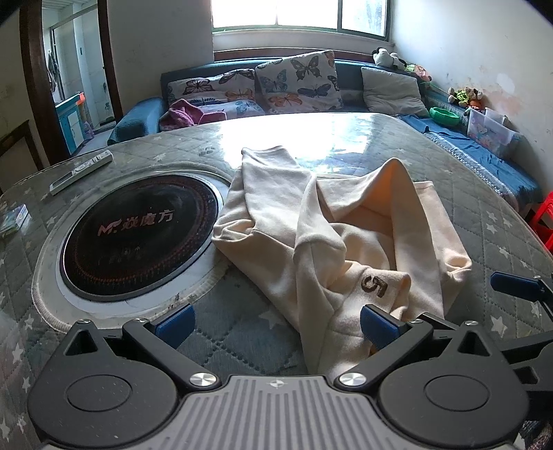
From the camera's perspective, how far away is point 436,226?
0.907 feet

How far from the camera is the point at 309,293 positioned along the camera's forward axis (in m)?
0.172

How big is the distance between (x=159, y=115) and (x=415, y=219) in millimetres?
1627

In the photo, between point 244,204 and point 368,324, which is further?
point 244,204

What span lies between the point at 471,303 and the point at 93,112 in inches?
183.59

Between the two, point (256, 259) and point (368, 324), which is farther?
point (256, 259)

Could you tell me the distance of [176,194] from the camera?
0.345 metres

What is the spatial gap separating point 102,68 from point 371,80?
12.828ft

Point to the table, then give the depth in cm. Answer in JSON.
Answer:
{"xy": [484, 215], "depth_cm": 30.9}

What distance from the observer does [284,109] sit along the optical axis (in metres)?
1.656

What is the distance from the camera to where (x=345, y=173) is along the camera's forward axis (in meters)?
0.372

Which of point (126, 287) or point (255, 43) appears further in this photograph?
point (255, 43)

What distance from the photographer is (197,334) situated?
0.195 meters

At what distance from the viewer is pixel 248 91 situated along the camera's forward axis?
1589 millimetres

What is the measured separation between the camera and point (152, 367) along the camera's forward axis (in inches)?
2.40

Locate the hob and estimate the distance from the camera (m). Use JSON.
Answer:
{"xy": [138, 235], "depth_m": 0.284}

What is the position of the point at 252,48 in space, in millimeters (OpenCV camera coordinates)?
(-225, -1741, 1823)

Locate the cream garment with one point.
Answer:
(346, 235)

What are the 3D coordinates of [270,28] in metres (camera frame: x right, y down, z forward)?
(-0.078, -2.136, 1.914)

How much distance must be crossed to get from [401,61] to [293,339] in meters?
2.710
